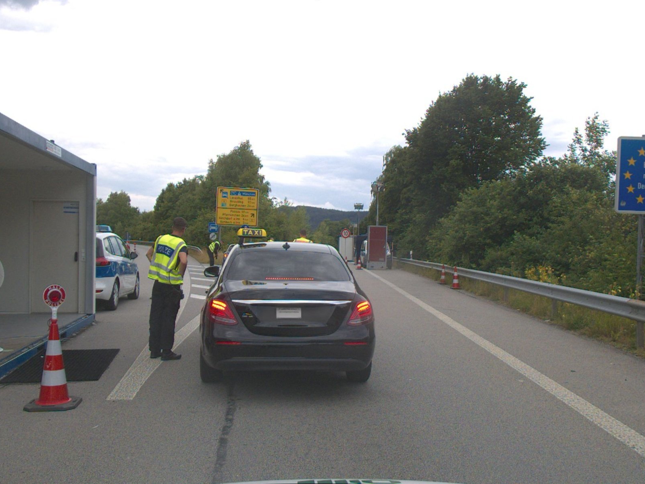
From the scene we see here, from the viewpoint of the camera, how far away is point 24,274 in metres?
11.9

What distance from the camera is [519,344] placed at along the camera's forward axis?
10114 mm

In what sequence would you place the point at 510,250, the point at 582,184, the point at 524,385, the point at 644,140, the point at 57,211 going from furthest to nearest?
the point at 582,184
the point at 510,250
the point at 644,140
the point at 57,211
the point at 524,385

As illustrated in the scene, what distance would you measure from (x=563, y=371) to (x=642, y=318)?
275 cm

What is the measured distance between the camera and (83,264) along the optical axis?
12.1 meters

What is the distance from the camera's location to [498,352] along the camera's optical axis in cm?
924

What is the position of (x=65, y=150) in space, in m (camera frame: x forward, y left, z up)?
(9.65, 3.83, 1.30)

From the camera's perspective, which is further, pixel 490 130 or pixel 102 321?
pixel 490 130

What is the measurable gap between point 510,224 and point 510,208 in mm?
647

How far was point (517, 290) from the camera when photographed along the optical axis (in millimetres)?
17950

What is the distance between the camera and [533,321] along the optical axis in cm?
1335

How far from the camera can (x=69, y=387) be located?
5.87m

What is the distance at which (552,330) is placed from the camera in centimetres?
1201

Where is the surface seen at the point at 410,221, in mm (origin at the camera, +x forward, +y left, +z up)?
(57948, -7787, 1727)

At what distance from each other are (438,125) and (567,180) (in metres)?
17.8

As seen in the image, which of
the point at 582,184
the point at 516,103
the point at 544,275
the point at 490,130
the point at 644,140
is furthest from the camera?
the point at 516,103

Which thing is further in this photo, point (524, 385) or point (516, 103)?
point (516, 103)

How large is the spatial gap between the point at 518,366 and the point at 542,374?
17.8 inches

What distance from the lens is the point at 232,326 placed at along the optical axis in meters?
6.06

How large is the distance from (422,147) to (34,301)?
109 ft

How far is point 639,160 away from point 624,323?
386 cm

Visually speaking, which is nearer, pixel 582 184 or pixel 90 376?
pixel 90 376

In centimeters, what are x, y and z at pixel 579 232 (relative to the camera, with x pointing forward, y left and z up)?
(1993, -782, 29)
